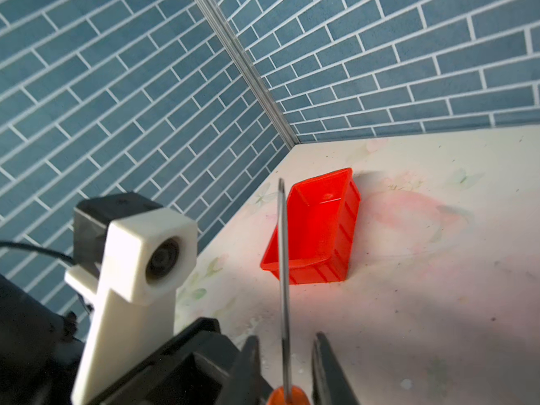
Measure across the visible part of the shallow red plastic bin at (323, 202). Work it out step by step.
Actual span ≈ 19.7 cm
Edge pixels: (322, 175), (326, 282)
Span in the image = sqrt((326 - 322)^2 + (282 - 175)^2) = 107 px
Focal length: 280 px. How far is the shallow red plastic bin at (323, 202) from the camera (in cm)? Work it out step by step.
Distance = focal length * actual span / span in the image = 280 * 19.7 / 107 = 51.6 cm
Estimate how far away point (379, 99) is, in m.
0.613
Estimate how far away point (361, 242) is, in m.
0.451
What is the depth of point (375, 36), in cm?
52.4
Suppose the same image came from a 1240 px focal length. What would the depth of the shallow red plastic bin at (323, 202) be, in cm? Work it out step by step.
Distance = focal length * actual span / span in the image = 1240 * 19.7 / 107 = 228.3 cm
